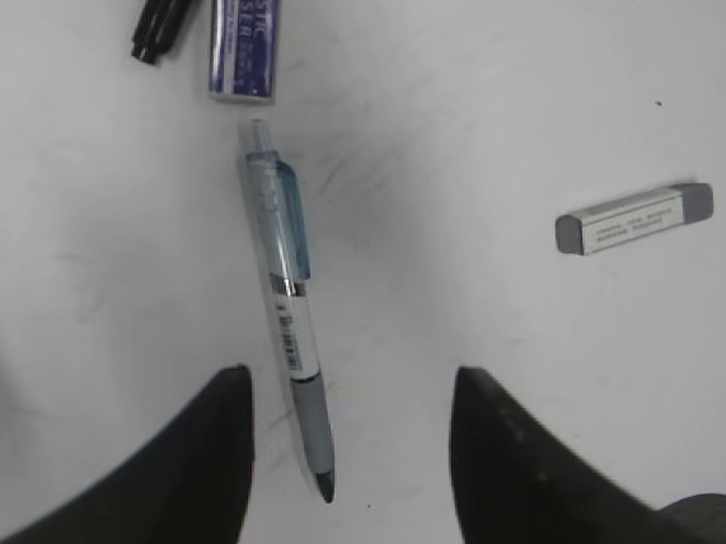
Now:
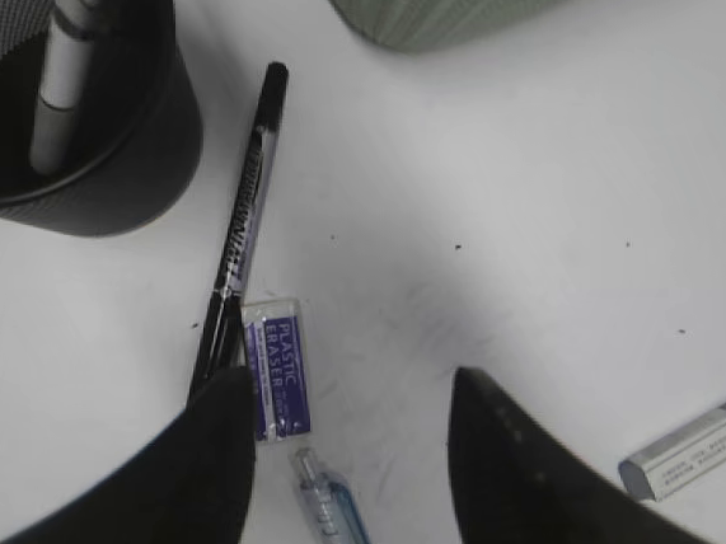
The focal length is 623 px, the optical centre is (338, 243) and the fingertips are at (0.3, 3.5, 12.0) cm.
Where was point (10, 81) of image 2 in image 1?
out of view
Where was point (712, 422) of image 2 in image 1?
[656, 196]
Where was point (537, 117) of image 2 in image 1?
out of view
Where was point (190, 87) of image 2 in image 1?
out of view
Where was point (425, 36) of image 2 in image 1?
out of view
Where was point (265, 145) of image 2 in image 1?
out of view
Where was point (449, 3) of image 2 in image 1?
out of view
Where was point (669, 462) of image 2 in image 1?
[606, 221]
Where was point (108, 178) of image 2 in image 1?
out of view
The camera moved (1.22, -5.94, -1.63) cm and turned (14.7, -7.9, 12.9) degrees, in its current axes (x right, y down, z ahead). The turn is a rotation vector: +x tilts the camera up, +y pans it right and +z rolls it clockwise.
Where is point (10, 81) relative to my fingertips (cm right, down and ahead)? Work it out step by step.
Match in image 1: out of view, so can't triangulate
Depth by eye ≈ 20.6 cm
Right of the camera ≈ -10.7 cm
Down from the camera ≈ -5.3 cm
From the fingertips = (right, down, depth) - fingertips = (-10.7, -5.3, 20.6) - (0.3, 3.5, 12.0) = (-11.0, -8.8, 8.6) cm
Would closing now pinch that exact spot? no
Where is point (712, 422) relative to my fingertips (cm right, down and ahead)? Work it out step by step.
Match in image 1: (656, 196)
Lens distortion: small
Corrected for the turn = (656, 196) rotated by (-14.7, 7.9, -12.9) degrees = (770, 272)
Parallax in y = 272 - 422 = -150 px
Pixels from centre = 272 - 243 = 29 px
Depth = (focal length × move down - pixels from centre × move ahead) / parallax = (623 × (-5.94) - 29 × (-1.63)) / (-150) = (-3700.62 - (-47.27)) / (-150) = -3653.35 / (-150) = 24.4 cm
Right of the camera ≈ 14.5 cm
Down from the camera ≈ 6.9 cm
From the fingertips = (right, down, depth) - fingertips = (14.5, 6.9, 24.4) - (0.3, 3.5, 12.0) = (14.2, 3.4, 12.4) cm
Would closing now pinch that exact spot? no
